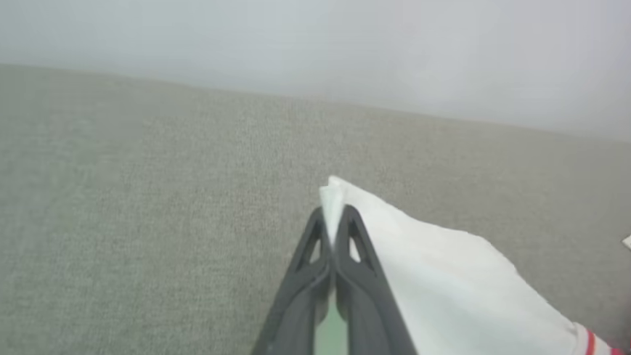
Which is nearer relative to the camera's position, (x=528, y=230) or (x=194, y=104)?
(x=528, y=230)

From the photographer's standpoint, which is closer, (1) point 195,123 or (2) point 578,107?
(1) point 195,123

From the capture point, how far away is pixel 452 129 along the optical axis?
0.354 m

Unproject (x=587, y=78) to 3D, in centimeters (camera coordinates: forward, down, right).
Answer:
(53.1, -15.5, 42.3)

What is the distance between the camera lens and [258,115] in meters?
0.297

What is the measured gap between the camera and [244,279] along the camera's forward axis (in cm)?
18.0

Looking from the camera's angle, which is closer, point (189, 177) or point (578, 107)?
point (189, 177)

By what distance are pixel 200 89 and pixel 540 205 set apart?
0.307 meters

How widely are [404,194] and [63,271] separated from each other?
207 millimetres

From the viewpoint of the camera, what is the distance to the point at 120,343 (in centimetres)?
14.8

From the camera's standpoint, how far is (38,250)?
0.171 metres

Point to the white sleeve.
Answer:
[436,294]

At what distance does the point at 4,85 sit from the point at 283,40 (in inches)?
10.90

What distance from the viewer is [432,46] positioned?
18.41 inches

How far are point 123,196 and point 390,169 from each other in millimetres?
183

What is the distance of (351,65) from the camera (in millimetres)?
471

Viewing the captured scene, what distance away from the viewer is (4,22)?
1.248 feet

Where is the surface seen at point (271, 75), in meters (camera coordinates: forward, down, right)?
(0.466, -0.132, -0.055)
